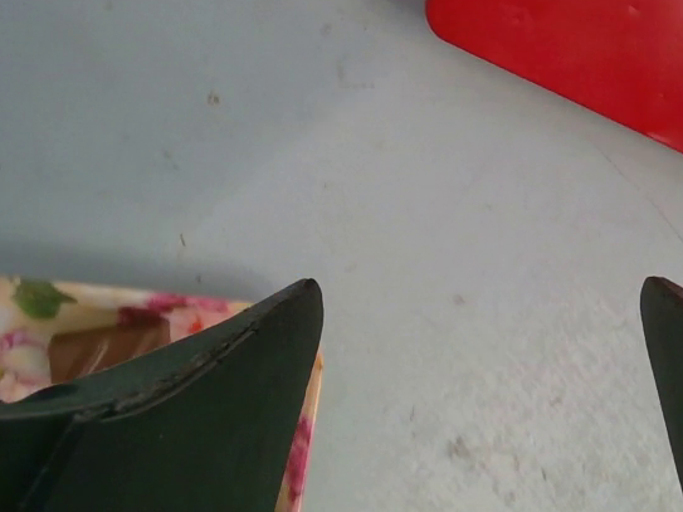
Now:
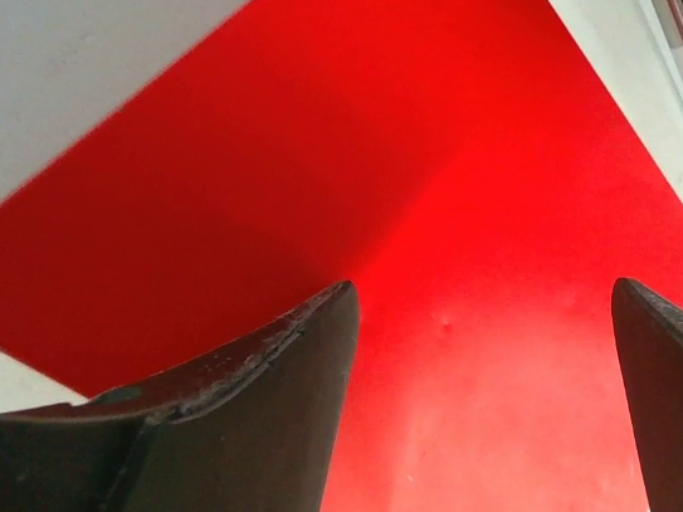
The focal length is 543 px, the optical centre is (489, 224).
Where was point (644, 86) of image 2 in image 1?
out of view
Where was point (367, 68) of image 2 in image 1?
out of view
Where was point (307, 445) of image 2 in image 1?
on the gripper
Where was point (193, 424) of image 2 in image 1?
on the gripper
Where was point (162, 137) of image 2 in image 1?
out of view
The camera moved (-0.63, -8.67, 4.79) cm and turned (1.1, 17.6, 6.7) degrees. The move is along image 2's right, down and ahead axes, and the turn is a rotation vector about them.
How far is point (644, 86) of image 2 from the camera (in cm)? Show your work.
Same point in image 1: out of view, so can't triangulate
Depth ≈ 39.2 cm
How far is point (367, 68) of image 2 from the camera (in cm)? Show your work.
Same point in image 1: out of view, so can't triangulate
Depth ≈ 16.0 cm
